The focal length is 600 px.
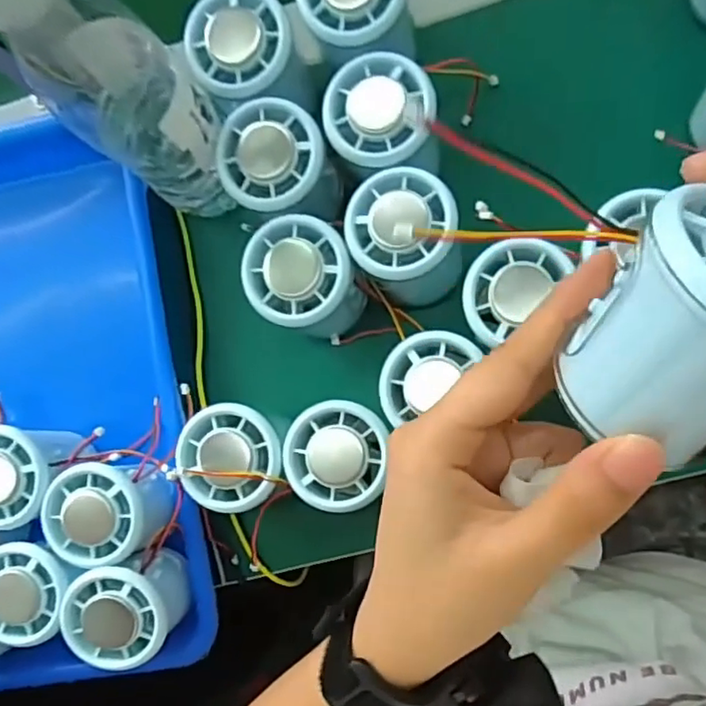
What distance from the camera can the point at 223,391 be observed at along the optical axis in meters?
0.392

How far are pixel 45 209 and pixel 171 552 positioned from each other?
30.1cm

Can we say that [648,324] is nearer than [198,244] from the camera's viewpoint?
Yes

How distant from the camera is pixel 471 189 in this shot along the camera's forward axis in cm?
38.7

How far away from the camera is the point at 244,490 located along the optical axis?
322 mm

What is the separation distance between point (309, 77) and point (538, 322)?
26.1cm

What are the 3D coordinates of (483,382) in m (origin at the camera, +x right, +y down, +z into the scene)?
(0.041, 0.010, 0.179)

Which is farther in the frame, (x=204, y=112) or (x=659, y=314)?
(x=204, y=112)

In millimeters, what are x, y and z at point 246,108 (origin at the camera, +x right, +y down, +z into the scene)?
(-52, -123, 342)

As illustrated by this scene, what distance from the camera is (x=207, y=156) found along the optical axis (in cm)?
34.5

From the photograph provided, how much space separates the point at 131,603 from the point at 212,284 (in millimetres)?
194

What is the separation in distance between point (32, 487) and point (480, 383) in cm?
27.8

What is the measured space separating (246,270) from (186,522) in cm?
15.0

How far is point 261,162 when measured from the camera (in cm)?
34.1

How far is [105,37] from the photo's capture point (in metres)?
0.330

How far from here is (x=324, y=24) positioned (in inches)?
13.43

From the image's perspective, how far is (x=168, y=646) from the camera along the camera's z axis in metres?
0.344

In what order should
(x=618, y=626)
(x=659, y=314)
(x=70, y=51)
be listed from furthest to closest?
(x=618, y=626), (x=70, y=51), (x=659, y=314)

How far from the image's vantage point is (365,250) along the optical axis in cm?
31.7

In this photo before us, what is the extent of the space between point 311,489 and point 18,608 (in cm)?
18.0

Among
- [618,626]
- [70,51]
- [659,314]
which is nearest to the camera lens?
[659,314]

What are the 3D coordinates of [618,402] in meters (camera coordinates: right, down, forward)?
(0.073, 0.014, 0.156)

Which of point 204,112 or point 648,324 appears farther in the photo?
point 204,112
